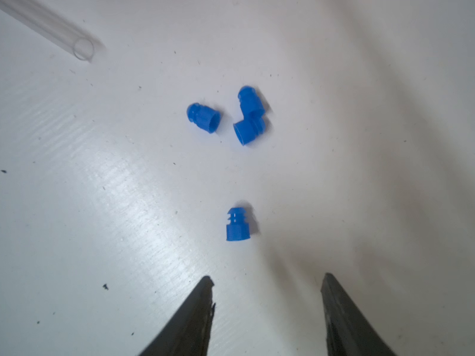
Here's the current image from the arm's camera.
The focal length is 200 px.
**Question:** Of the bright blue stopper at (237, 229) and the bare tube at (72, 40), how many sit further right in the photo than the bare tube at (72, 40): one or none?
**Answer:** one

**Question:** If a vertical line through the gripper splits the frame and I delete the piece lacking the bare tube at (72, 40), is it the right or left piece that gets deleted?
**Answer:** right

